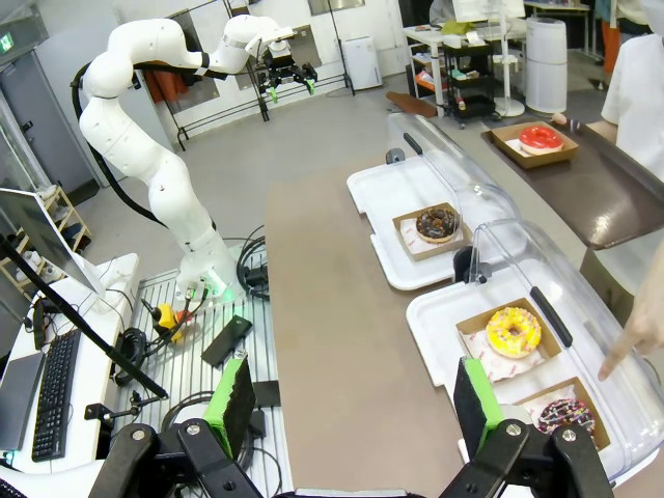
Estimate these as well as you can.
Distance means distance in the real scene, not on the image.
1. Determine the distance from point column 36, row 145 to point column 93, row 103.
4.50 m
2. Depth estimate for point column 413, row 52, please.
3.36 m
3. Answer this for the image: point column 130, row 14 closer to the camera than point column 36, row 145?
yes
4. Not the pixel distance, the real one: how far is point column 584, row 412 from point column 174, row 144?
4.66 m
5. Give the depth of point column 174, row 144 relative to the camera.
4.16 m
6. camera to point column 156, row 175 distance pls
0.80 m
7. Tell me the distance from the viewpoint to point column 93, row 103.
0.65 m
